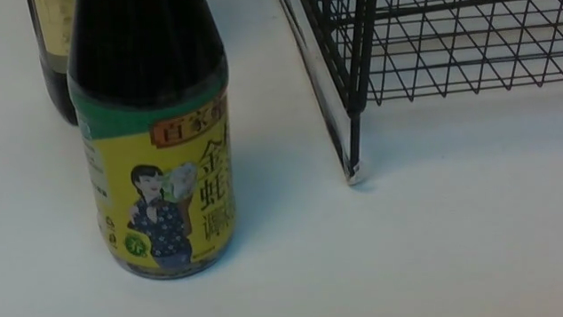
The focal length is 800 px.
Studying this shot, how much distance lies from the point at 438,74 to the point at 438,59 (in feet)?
0.046

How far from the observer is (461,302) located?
319mm

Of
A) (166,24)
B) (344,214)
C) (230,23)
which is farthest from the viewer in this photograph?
(230,23)

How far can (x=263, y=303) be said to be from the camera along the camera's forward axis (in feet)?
1.033

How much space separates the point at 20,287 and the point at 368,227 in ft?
0.490

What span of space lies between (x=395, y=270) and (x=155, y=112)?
0.409ft

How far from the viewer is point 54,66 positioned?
15.02 inches

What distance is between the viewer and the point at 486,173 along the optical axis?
0.381 metres

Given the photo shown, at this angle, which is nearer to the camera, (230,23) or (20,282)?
(20,282)

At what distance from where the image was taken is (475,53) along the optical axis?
455mm

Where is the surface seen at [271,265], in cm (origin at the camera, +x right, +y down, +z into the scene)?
(-0.4, 4.4, 33.1)

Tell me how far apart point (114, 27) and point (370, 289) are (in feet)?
0.478

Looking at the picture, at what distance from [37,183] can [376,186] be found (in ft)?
0.517

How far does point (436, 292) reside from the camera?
32.2cm

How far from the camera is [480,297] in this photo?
12.64 inches

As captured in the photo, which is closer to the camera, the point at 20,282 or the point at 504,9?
the point at 20,282

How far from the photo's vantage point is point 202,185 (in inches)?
11.70

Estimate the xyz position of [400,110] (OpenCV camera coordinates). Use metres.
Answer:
(0.060, -0.024, 0.419)

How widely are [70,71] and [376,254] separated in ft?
0.480

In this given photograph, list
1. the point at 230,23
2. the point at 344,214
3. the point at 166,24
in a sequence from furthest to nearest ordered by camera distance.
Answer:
1. the point at 230,23
2. the point at 344,214
3. the point at 166,24

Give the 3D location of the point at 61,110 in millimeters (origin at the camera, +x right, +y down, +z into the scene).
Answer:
(-113, -25, 405)

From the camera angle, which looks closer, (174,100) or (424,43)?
(174,100)

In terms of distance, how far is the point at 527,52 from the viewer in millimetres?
457
